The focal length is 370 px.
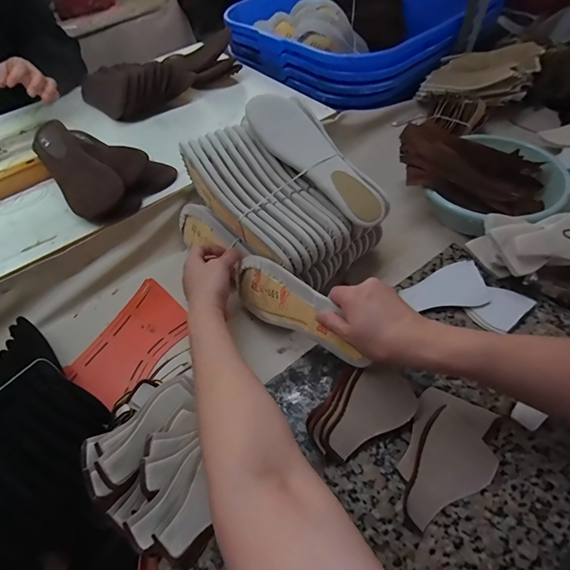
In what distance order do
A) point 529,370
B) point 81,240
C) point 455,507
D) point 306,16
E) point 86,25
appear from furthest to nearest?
point 86,25 → point 306,16 → point 81,240 → point 455,507 → point 529,370

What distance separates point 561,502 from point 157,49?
5.705 ft

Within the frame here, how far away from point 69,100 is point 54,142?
1.046 ft

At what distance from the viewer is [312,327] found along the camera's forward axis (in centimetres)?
44.2

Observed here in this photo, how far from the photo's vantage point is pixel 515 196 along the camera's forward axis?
1.807 feet

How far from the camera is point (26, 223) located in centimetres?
56.7

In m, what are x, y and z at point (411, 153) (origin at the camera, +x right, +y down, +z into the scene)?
(0.195, -0.203, 0.565)

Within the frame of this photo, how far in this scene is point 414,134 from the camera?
0.579 m

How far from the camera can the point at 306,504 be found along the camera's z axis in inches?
9.29

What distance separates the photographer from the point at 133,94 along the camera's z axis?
2.229 ft

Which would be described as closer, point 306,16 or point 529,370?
point 529,370

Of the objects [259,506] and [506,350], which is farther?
[506,350]

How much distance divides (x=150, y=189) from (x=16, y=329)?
26.8cm

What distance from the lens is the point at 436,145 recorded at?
55.8 cm

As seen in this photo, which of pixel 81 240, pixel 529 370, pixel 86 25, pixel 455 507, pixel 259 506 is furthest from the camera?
pixel 86 25

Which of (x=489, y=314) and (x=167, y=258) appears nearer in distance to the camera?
(x=489, y=314)

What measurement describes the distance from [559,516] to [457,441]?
10.0 cm

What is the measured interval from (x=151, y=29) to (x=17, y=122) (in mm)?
862

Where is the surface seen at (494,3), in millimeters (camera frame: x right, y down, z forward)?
(496, -667, 870)

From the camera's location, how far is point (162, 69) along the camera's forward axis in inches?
26.32

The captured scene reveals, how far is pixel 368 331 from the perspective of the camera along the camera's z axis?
361 mm

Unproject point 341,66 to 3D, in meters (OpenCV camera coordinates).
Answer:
(0.109, -0.421, 0.707)

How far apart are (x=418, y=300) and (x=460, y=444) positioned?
18.4 cm
